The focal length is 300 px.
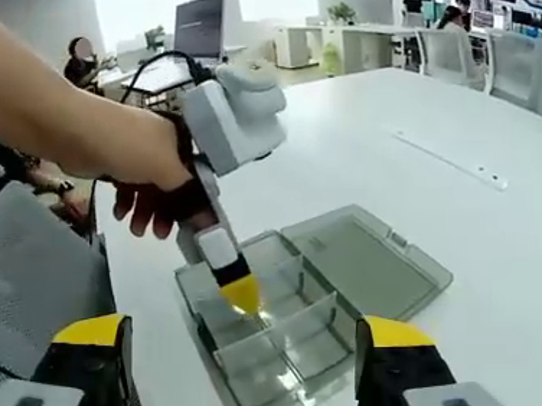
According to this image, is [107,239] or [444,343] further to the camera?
[107,239]

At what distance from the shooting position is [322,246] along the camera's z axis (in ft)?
1.07

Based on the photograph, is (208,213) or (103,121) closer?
(103,121)

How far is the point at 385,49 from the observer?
378.1 cm

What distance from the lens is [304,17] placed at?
430.2cm

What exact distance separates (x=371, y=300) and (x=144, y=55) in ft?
9.31

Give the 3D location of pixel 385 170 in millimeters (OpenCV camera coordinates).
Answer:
(196, -52, 489)

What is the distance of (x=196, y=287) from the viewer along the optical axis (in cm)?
29.9

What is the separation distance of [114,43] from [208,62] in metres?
3.44

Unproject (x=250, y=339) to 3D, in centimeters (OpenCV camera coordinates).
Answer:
(-1.3, 10.4, 21.5)

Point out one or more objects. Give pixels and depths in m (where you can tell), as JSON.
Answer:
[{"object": "box", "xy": [325, 340], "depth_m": 0.258}, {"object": "grey mesh chair", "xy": [16, 274]}]

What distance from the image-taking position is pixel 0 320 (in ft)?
0.59

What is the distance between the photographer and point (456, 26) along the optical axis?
1.63 m

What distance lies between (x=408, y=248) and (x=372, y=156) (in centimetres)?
26.2

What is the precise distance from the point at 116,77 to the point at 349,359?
247.4 cm

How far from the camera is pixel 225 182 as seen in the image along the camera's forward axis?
1.659ft

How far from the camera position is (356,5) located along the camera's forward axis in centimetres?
445.1

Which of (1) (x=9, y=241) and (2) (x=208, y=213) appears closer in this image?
(2) (x=208, y=213)
